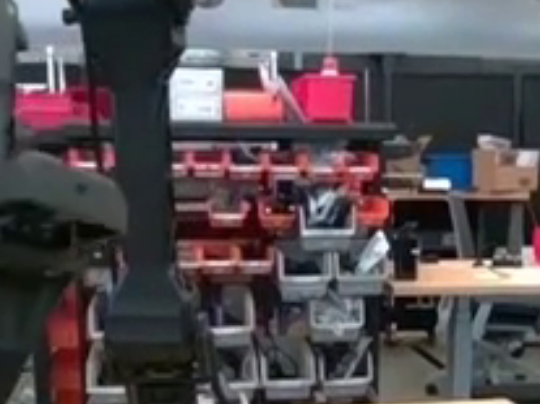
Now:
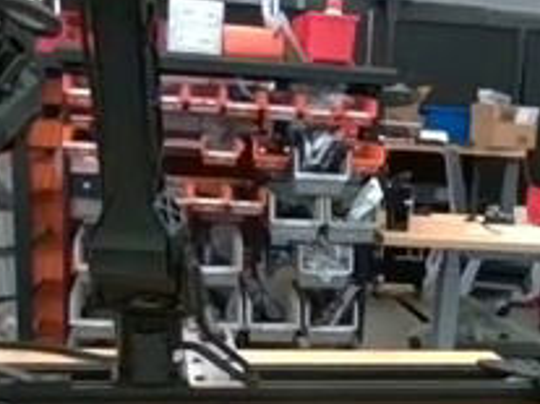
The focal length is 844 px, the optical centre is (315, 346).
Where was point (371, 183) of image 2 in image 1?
[377, 236]
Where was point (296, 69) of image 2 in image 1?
[296, 129]
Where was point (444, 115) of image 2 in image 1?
[446, 163]
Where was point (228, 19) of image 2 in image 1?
[227, 85]
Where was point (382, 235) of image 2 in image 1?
[391, 286]
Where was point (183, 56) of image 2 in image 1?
[185, 124]
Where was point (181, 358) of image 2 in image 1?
out of view
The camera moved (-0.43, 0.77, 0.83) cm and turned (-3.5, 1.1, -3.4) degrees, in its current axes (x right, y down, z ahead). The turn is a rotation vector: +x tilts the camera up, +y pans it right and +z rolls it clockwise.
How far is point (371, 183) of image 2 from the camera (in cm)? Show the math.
Match in image 1: (377, 236)
Lens distortion: small
With the camera's turn undone = (377, 236) rotated by (3.5, -1.1, 3.4) degrees = (369, 187)
Disparity in y = 187 − 183 = 4 px, too small to triangulate
Estimated depth ≈ 211.7 cm
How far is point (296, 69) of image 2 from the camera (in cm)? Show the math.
Match in image 1: (296, 129)
Lens distortion: small
With the camera's turn undone = (296, 129) rotated by (3.5, -1.1, 3.4) degrees = (294, 72)
Disparity in y = 72 − 69 = 3 px, too small to triangulate
Estimated depth ≈ 197.0 cm
